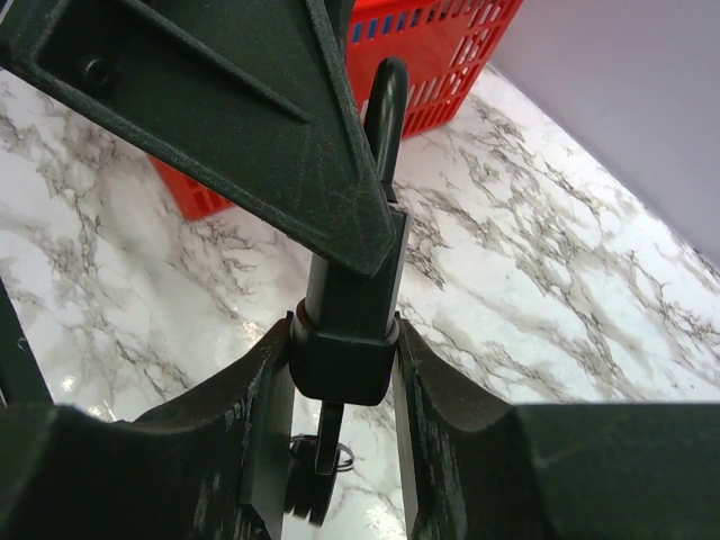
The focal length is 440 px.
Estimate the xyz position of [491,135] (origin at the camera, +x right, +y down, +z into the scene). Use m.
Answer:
(0.180, -0.193, 0.621)

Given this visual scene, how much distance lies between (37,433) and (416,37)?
451 mm

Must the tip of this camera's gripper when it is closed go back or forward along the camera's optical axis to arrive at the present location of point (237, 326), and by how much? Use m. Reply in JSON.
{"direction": "forward", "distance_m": 0.294}

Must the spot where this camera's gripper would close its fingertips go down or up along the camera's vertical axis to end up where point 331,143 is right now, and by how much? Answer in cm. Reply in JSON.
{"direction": "up", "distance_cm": 4.8}

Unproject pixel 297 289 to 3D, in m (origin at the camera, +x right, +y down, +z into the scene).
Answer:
(-0.069, 0.018, 0.470)

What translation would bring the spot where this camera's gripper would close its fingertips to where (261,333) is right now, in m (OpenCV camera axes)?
(-0.096, 0.042, 0.294)

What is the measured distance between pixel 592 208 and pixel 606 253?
6.9cm

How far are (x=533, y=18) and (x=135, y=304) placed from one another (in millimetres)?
628

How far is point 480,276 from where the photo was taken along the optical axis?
0.509m

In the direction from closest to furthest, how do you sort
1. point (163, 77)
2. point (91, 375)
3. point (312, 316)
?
point (163, 77)
point (312, 316)
point (91, 375)

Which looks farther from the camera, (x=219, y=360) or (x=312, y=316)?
(x=219, y=360)

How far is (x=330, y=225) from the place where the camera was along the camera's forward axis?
99 mm

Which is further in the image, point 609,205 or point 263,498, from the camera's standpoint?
point 609,205

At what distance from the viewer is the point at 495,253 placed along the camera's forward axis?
0.526 meters

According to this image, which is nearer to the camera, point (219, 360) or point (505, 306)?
point (219, 360)

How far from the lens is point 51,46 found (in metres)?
0.082

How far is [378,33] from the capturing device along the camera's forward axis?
0.380 meters

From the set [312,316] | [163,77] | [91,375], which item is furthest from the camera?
[91,375]

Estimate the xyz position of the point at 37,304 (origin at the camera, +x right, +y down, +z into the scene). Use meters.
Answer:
(-0.318, 0.031, 0.427)

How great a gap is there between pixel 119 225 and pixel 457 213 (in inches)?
15.31

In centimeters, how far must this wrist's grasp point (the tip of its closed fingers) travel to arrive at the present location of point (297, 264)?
34.2

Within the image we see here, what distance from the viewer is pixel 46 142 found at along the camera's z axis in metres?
0.518

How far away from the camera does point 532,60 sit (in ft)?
2.107

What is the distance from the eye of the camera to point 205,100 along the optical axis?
0.302 feet

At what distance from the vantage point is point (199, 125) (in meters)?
0.092

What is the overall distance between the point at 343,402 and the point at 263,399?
0.042 m

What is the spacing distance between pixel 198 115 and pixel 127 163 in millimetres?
500
